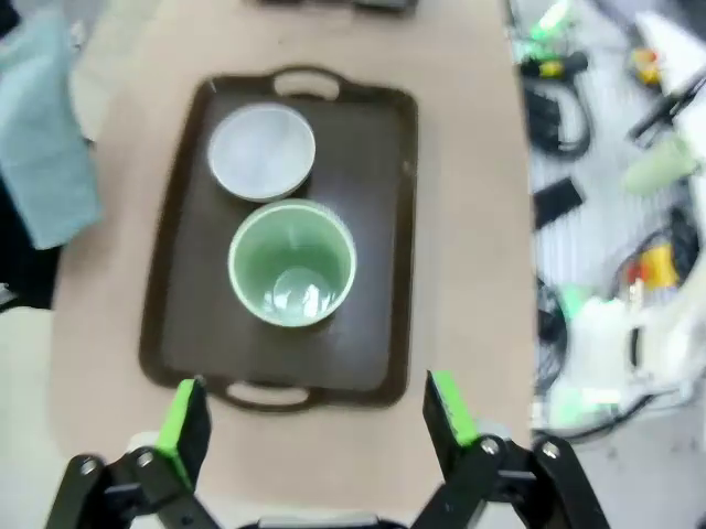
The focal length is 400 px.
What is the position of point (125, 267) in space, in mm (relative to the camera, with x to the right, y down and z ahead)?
(-260, -7, 427)

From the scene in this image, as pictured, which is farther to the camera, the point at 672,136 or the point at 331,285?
the point at 672,136

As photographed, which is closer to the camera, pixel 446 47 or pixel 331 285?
pixel 331 285

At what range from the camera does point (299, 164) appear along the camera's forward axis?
1.440 feet

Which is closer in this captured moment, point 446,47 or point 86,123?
point 446,47

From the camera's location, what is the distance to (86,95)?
4.858 ft

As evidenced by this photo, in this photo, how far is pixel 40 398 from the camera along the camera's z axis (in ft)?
3.643

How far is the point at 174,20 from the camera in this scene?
1.700ft

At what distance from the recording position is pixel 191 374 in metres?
0.402

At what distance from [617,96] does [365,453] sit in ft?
3.056

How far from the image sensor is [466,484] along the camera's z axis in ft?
0.278

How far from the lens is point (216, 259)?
1.415 feet

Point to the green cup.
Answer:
(293,266)

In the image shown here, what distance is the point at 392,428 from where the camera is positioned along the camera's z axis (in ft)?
1.330

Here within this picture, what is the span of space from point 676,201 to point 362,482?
2.878ft

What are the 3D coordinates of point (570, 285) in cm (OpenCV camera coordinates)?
(38.3, 2.2, 60.5)

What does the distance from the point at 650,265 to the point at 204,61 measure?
80.6 cm

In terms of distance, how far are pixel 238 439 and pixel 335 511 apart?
0.434 ft
